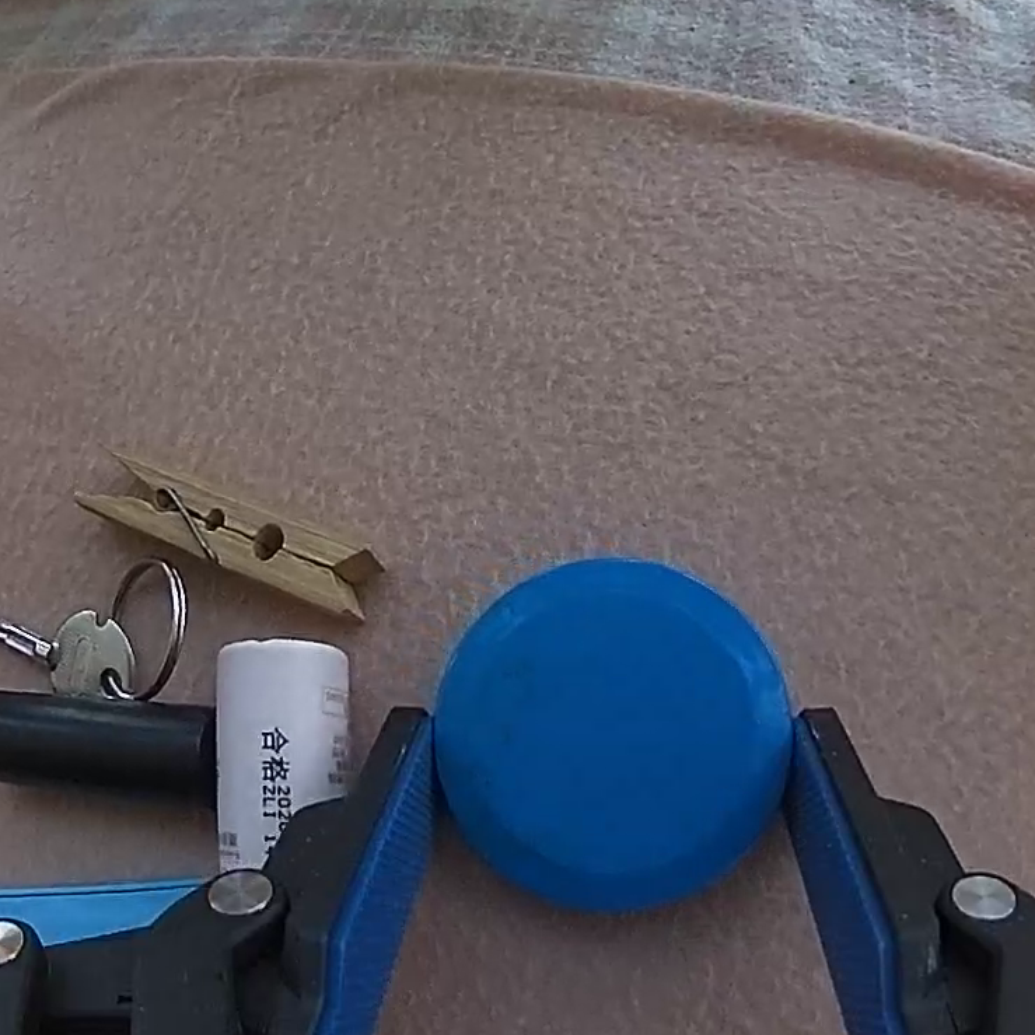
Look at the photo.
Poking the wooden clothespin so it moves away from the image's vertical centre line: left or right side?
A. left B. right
B
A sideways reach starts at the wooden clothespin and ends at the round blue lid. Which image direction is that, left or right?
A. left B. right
B
